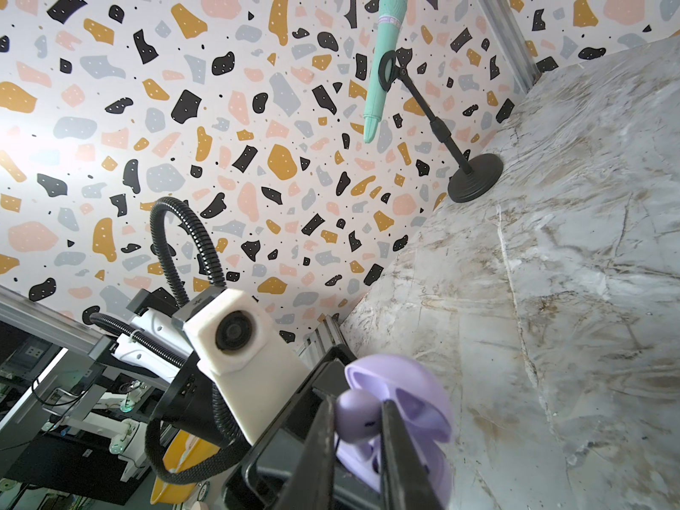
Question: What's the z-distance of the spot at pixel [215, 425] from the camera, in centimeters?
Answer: Around 21.8 centimeters.

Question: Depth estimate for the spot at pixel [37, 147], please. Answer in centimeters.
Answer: Around 50.5 centimeters.

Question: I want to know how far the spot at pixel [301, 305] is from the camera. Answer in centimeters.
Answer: Around 69.1 centimeters.

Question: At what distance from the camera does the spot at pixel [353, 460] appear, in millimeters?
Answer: Around 106 millimeters.

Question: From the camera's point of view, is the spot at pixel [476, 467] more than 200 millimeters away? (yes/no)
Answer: Yes.

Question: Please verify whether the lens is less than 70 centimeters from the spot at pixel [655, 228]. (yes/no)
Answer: Yes.

